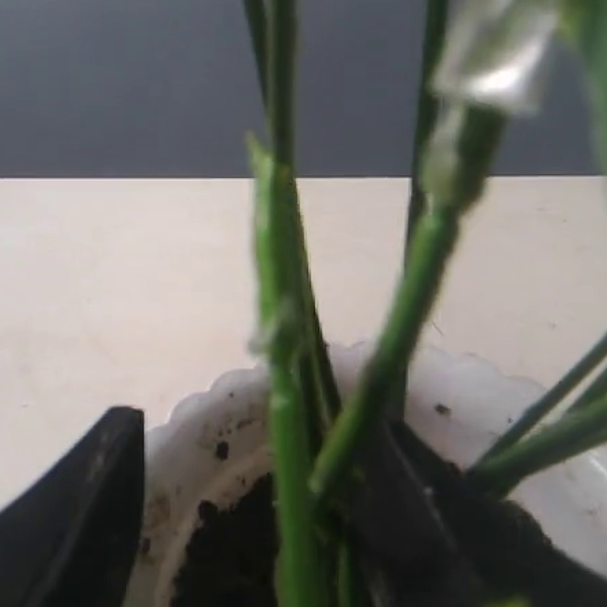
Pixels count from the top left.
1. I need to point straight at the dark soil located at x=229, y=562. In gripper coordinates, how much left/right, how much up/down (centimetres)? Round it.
Left: 1 centimetre; down: 6 centimetres
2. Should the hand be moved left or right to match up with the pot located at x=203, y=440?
Left
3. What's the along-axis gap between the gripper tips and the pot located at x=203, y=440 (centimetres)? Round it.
6 centimetres
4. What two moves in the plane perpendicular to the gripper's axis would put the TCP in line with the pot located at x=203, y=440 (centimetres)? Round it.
Left: 1 centimetre / down: 4 centimetres
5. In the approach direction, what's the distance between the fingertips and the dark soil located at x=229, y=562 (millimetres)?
37 millimetres
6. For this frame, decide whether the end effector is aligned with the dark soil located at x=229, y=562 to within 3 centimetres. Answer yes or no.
No
